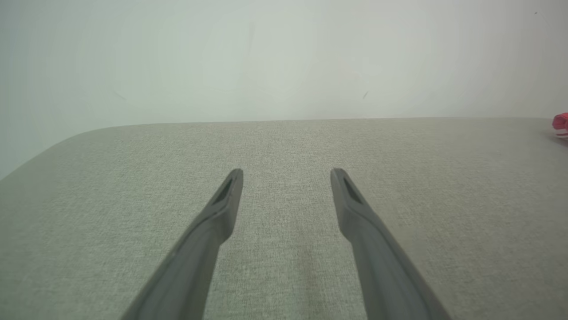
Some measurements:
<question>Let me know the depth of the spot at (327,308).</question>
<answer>13.4 centimeters.</answer>
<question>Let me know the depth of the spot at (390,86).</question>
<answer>52.9 centimeters.</answer>
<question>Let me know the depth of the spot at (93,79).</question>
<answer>45.5 centimeters.</answer>
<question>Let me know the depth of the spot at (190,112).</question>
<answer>51.9 centimeters.</answer>
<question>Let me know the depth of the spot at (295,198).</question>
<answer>20.6 centimeters.</answer>
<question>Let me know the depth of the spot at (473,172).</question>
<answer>24.3 centimeters.</answer>
